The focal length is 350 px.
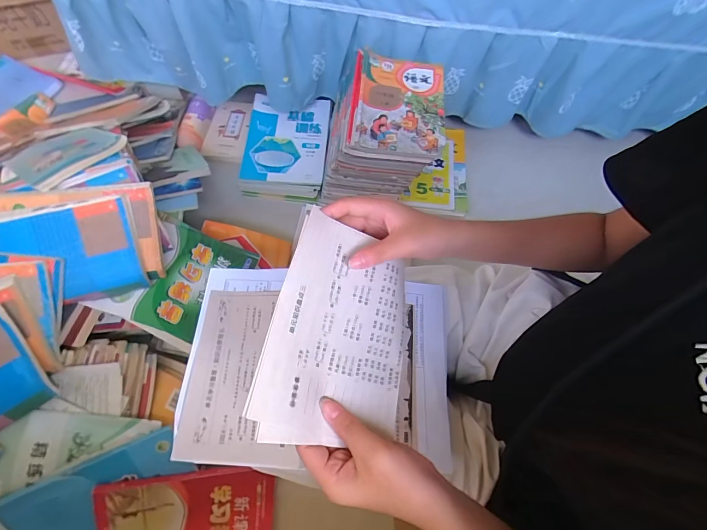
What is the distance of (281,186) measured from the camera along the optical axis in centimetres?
89.3

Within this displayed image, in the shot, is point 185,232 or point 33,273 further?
point 185,232

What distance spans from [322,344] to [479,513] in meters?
0.185

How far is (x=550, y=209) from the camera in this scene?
1212 mm

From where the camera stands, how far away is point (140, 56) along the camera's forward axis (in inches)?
36.29

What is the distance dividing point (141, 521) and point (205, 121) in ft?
3.131

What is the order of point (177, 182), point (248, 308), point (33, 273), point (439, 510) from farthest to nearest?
1. point (177, 182)
2. point (33, 273)
3. point (248, 308)
4. point (439, 510)

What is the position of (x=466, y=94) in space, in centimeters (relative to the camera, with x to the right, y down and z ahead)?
(29.8, -45.0, 91.9)

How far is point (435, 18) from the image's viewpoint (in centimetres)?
75.1

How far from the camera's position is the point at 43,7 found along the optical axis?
3.385 feet

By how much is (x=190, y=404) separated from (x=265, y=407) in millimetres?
173

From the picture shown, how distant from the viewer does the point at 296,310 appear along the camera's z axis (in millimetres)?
283

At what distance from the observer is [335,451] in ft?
0.889

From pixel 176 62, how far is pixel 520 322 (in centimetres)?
98.4

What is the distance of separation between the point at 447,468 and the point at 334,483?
0.174m

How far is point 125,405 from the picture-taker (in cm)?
64.0

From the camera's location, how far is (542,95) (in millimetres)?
920

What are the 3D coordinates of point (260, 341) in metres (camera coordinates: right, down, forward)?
(-0.105, 0.086, 0.394)

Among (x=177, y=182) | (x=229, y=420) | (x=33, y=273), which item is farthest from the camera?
(x=177, y=182)

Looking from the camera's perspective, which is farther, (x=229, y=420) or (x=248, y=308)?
(x=248, y=308)

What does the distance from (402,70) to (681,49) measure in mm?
651

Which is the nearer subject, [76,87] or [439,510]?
[439,510]

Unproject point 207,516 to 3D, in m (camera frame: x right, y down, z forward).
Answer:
(-0.271, 0.467, 0.648)
